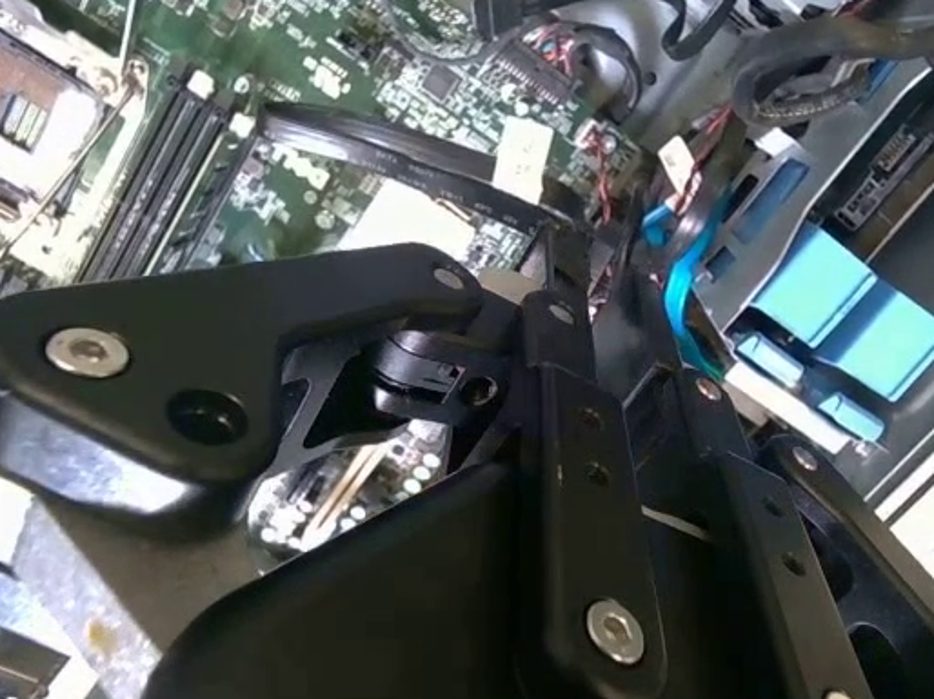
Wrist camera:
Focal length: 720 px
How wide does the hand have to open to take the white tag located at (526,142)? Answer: 13 millimeters
